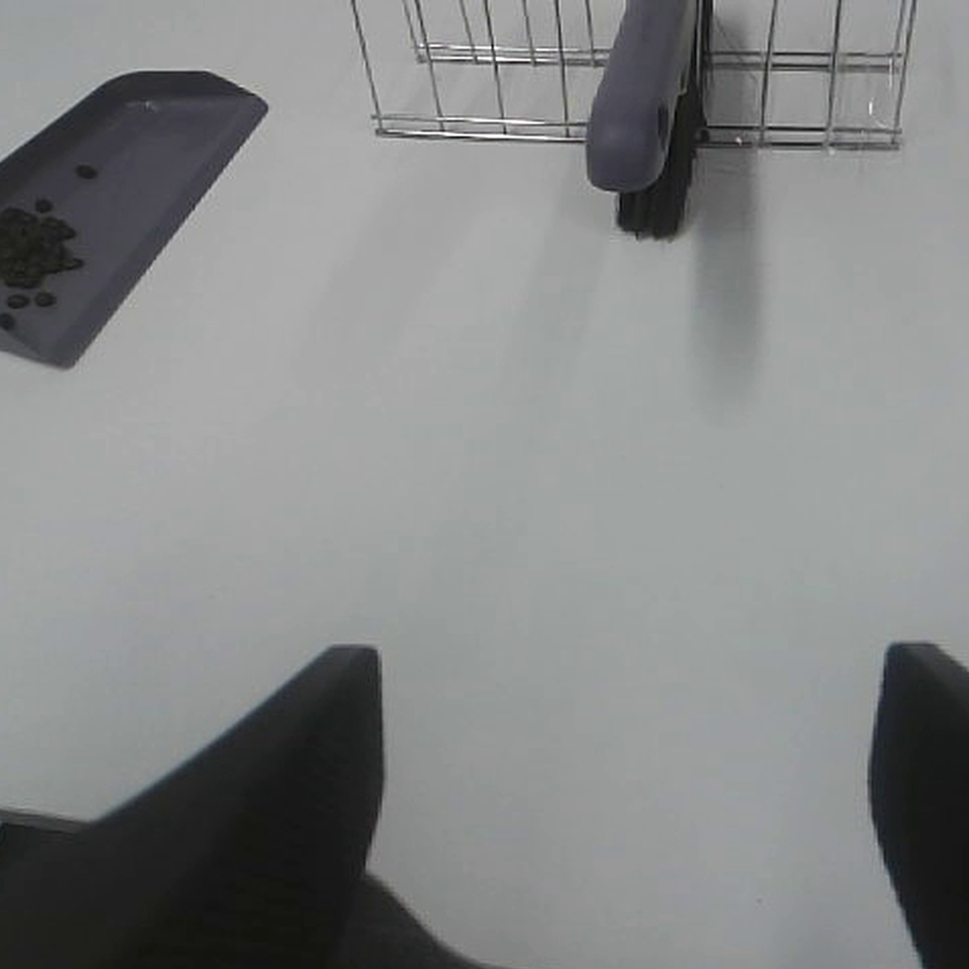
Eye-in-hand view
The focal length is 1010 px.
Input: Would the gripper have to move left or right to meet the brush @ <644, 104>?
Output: It's right for the brush @ <644, 104>.
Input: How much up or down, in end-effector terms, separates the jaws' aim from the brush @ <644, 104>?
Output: Target offset 0.058 m up.
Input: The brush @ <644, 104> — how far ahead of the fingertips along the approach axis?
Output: Around 0.285 m to go.
